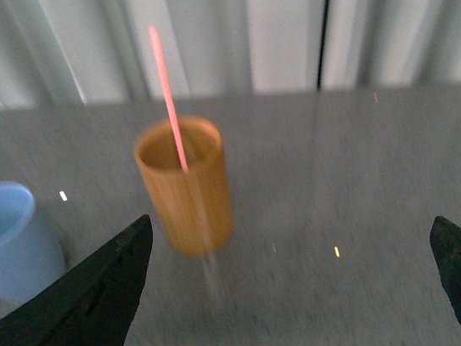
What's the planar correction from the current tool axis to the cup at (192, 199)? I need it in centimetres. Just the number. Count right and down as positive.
(-6.7, 12.1)
